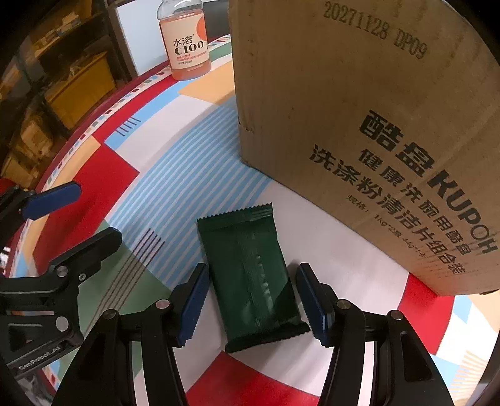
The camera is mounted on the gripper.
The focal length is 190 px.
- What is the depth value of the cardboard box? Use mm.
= 52
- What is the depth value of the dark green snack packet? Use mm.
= 113
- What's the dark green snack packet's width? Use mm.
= 47
